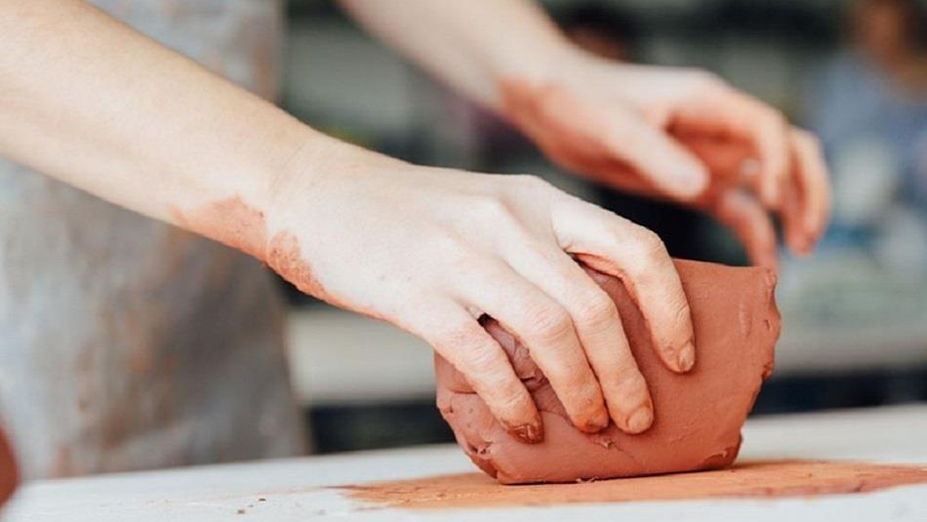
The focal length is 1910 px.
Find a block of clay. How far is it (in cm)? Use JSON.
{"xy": [675, 398], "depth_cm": 77.6}
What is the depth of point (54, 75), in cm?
77.1
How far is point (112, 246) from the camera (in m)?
1.014
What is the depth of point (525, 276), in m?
0.735
